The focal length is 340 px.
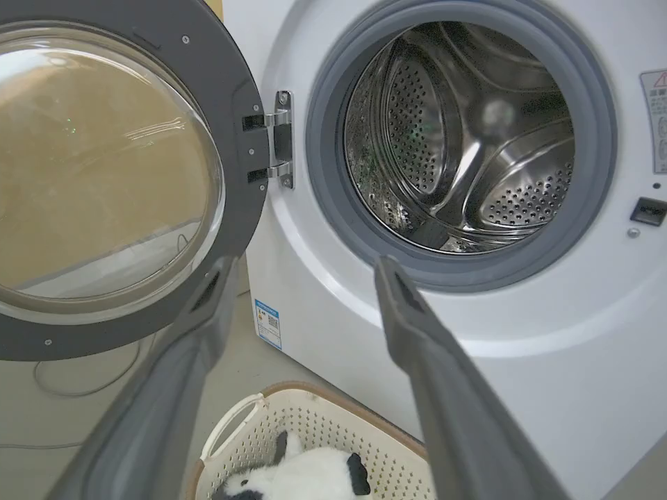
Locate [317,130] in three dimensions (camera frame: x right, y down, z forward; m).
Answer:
(-0.022, -0.162, 0.458)

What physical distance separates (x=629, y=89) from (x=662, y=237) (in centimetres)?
12.7

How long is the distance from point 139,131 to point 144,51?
0.08m

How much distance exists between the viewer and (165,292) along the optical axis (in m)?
0.39

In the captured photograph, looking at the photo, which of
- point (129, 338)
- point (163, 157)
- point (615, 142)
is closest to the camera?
point (615, 142)

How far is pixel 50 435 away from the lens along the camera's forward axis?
0.56m

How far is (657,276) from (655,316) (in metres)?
0.04

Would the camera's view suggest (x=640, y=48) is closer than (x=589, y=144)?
Yes

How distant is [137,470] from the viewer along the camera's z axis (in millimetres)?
51

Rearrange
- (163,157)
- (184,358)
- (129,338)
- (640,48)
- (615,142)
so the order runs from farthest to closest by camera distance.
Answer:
(129,338), (163,157), (615,142), (640,48), (184,358)

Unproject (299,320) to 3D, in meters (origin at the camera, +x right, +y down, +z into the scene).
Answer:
(-0.066, 0.133, 0.641)

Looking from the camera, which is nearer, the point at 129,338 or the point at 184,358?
the point at 184,358

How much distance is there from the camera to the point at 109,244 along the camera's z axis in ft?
1.16

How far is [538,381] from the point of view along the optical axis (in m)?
0.41

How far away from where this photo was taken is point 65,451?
0.54 meters

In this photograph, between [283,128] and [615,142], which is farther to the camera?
[283,128]

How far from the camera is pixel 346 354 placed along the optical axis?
1.967 feet

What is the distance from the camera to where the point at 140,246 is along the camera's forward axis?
37.2 cm

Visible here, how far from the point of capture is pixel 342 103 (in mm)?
452

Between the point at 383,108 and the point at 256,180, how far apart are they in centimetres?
43.9

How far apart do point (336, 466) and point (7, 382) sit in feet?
2.37

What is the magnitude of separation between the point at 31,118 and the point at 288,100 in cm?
29.5

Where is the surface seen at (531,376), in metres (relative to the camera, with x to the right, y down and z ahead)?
(0.229, 0.147, 0.414)
